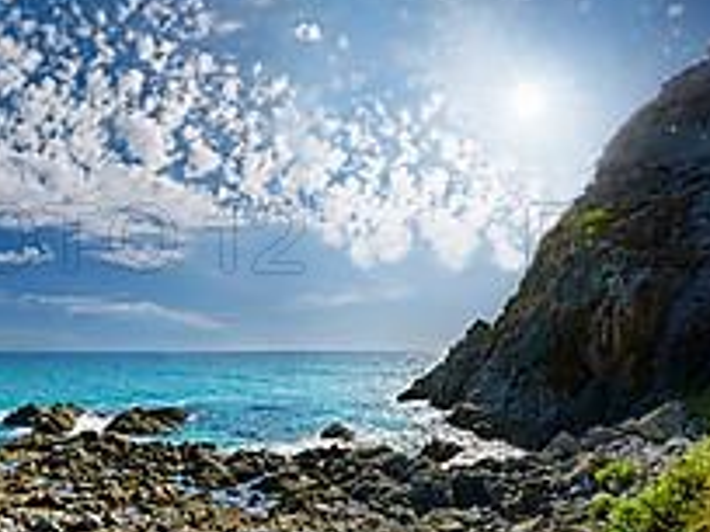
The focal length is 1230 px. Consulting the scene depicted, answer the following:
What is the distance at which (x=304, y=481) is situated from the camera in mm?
37696

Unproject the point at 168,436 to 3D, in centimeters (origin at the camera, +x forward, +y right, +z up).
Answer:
(5731, -876, -802)

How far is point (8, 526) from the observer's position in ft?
92.6

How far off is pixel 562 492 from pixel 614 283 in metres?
19.5

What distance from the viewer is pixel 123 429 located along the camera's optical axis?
5838cm

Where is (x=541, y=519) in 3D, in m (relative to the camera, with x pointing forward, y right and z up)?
(25.40, 3.62, -5.06)

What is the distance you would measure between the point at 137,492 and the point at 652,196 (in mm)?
25875

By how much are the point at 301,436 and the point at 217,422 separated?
1020 centimetres

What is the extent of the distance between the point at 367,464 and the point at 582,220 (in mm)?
18530

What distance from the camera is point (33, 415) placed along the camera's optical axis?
6125cm

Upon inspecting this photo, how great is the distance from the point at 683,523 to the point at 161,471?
28835 mm

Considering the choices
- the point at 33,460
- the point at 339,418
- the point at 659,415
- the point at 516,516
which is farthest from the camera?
the point at 339,418

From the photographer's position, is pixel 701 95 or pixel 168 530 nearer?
pixel 168 530

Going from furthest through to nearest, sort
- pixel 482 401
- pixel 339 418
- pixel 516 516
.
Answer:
pixel 339 418 → pixel 482 401 → pixel 516 516

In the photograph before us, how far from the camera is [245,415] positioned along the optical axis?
72041 millimetres

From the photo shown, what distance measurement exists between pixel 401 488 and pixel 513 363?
20.6 metres

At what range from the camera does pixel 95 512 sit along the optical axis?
31.1 metres

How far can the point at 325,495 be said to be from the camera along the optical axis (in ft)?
113

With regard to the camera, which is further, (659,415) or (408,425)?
(408,425)

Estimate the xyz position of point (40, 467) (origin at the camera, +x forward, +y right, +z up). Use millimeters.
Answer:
(41539, -10857, -6990)

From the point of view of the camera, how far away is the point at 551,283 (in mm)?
53917

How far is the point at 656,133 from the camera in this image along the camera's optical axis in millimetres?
55780
